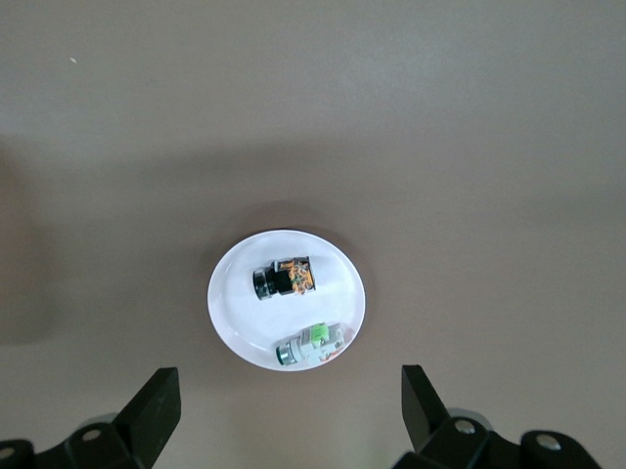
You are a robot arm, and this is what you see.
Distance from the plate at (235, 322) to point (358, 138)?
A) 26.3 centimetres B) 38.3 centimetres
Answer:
A)
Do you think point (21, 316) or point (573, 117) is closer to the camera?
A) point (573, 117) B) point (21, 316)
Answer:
A)
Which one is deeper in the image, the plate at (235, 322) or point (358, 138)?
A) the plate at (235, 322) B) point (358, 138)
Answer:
A)
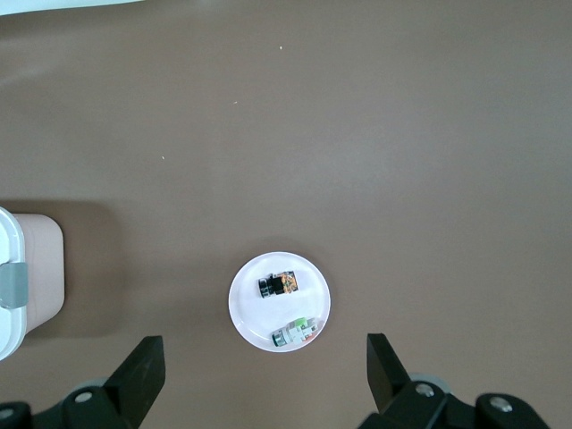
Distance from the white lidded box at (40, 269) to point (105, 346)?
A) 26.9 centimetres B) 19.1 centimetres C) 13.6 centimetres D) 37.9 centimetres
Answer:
B)
